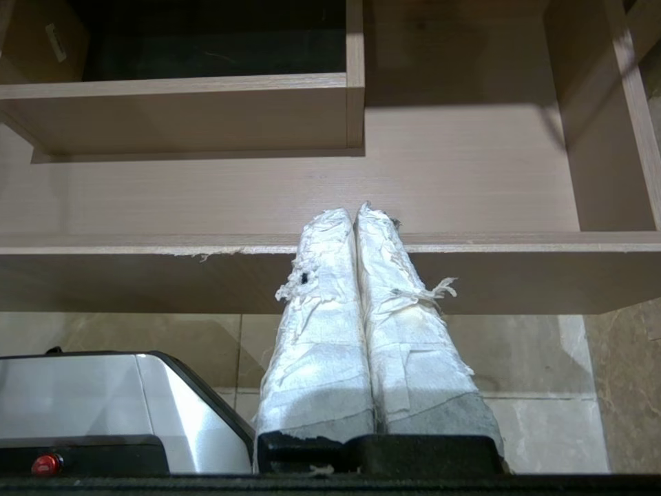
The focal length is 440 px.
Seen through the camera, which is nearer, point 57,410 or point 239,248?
point 239,248

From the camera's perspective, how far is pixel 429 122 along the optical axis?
0.566 meters

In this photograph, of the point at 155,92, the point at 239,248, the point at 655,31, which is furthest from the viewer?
the point at 655,31

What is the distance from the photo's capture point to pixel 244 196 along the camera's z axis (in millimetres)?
543

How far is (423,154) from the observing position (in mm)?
552

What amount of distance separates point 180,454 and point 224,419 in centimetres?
5.8

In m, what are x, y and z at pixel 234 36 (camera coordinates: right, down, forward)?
(-0.149, -0.324, 0.671)

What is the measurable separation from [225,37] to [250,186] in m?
0.282

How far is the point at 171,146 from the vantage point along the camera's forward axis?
551mm

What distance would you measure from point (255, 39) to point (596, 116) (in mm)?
473

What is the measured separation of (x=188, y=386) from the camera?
499mm

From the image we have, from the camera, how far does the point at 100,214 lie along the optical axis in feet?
1.776

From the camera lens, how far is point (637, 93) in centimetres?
43.7

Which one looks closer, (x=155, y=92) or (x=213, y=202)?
(x=155, y=92)

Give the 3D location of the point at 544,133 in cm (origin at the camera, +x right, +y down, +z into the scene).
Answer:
(26.2, -14.1, 55.2)

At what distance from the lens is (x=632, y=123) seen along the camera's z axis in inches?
16.85

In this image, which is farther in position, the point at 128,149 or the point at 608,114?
the point at 128,149

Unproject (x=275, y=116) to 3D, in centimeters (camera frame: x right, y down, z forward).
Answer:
(-6.3, -14.8, 49.5)

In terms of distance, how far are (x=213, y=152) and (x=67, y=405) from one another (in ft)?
1.118

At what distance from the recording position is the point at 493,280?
14.43 inches

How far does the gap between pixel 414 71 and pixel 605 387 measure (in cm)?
53.9

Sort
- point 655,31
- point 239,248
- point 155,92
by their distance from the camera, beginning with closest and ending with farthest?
1. point 239,248
2. point 155,92
3. point 655,31

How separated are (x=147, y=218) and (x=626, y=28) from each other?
56.5cm
